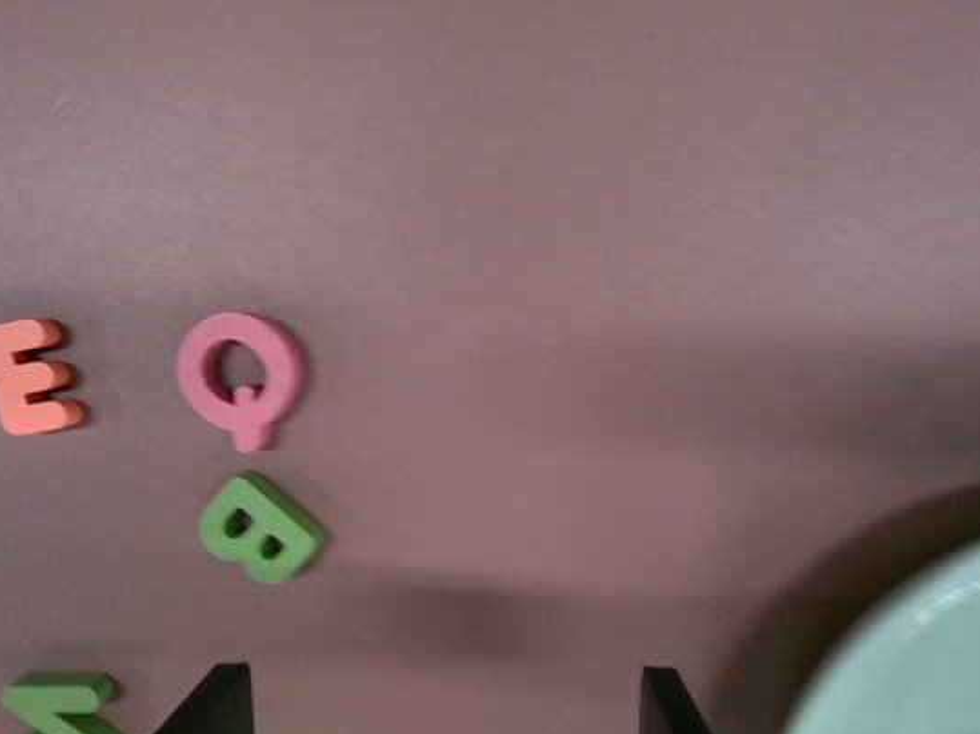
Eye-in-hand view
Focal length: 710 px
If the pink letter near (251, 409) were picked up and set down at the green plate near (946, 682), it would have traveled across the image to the right.
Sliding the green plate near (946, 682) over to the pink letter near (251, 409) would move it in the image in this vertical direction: up.
